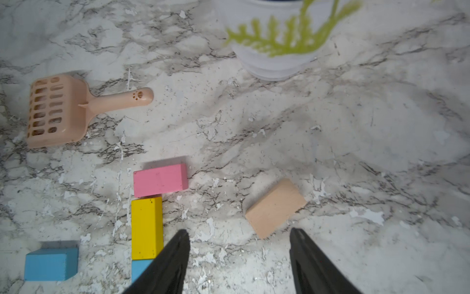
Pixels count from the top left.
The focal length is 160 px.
How much is the width of the yellow rectangular block seen at (146, 208)?
(A) 6.7cm (B) 13.1cm (C) 3.4cm
Answer:
(C)
Please tell me the depth of the light blue rectangular block seen at (49, 264) as seen from the camera.
(A) 9.6cm (B) 19.6cm
Answer:
(B)
real length of the pink rectangular block seen at (160, 180)?
(A) 3.9cm (B) 6.3cm (C) 10.1cm
Answer:
(B)
Give me the longest visible dimension of the tan block seen at (283, 200).
(A) 0.7cm (B) 6.0cm (C) 1.4cm (D) 2.9cm
Answer:
(B)
Quick one: depth of the pink rectangular block seen at (160, 180)?
(A) 19.1cm (B) 37.2cm
Answer:
(A)
Distance, the light blue rectangular block seen at (49, 264) to the yellow rectangular block seen at (146, 208)?
(A) 6.4cm (B) 13.5cm
Answer:
(B)
